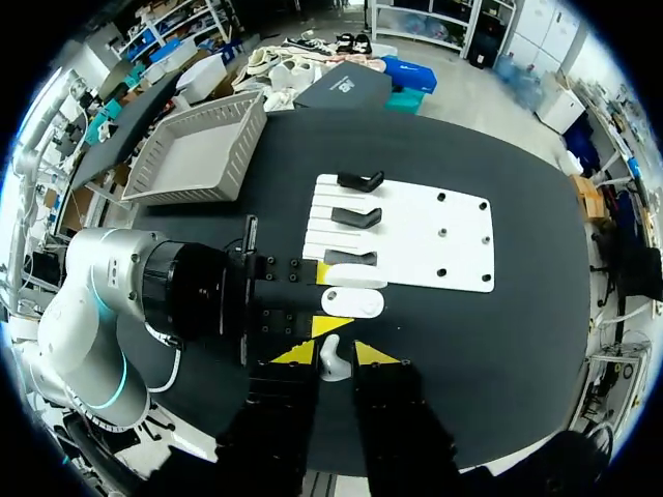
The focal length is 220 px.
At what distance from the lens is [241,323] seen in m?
0.163

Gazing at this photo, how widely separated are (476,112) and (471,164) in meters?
1.725

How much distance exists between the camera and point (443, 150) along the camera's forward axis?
1.115 ft

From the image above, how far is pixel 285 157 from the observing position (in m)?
0.364

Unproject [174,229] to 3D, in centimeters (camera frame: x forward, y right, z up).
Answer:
(36.0, -33.4, 6.4)

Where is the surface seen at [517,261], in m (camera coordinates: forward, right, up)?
(0.285, 0.317, -0.002)

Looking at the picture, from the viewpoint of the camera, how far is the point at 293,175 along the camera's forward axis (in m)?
0.353

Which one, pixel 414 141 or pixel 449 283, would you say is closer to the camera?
pixel 449 283

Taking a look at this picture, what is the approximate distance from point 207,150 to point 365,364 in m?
0.527

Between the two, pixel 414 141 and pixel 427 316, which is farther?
pixel 414 141

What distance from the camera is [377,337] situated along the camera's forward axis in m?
0.289

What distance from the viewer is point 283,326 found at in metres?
0.172

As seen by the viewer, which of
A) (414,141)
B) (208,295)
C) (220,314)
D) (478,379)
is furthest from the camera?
(414,141)

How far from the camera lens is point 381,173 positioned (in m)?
0.286

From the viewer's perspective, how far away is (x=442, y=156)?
1.106ft

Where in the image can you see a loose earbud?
(329, 364)

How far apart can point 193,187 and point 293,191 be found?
17.0cm

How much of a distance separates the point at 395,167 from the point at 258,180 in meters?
0.242
